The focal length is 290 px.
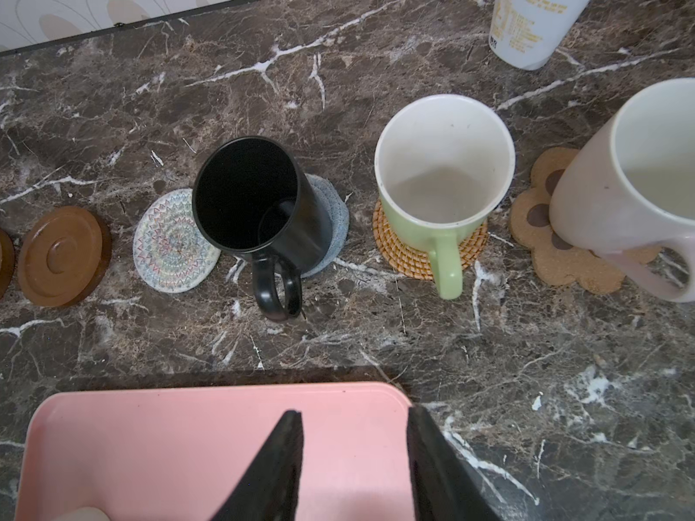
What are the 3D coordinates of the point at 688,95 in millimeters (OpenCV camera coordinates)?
(194, -87, 160)

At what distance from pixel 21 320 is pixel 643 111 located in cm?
59.2

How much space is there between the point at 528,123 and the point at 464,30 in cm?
12.4

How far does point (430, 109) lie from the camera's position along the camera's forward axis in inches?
7.45

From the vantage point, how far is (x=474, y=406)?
0.803ft

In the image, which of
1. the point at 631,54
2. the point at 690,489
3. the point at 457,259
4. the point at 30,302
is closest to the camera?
the point at 457,259

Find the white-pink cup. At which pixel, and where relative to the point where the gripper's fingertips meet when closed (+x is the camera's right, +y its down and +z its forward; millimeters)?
(660,171), offset (218, -108, 104)

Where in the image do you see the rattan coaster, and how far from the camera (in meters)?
[394, 252], 0.276 meters

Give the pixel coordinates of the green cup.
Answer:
(439,180)

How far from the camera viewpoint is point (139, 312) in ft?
1.038

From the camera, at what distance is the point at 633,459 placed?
21.9 centimetres

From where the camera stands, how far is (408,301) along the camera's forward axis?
0.887 feet

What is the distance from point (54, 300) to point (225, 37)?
0.348m

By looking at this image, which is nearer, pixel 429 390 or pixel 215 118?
pixel 429 390

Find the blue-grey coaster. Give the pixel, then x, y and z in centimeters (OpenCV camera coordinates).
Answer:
(336, 221), at (-1.0, -3.6, 29.1)

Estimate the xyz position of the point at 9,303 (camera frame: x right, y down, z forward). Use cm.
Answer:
(-39.1, 4.7, 34.8)

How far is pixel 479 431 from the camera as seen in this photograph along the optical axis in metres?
0.241

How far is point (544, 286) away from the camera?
25.2cm

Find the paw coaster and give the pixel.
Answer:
(534, 216)

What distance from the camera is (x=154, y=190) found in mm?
344

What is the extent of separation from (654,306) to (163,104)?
544 millimetres

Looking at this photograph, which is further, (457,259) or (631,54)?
(631,54)
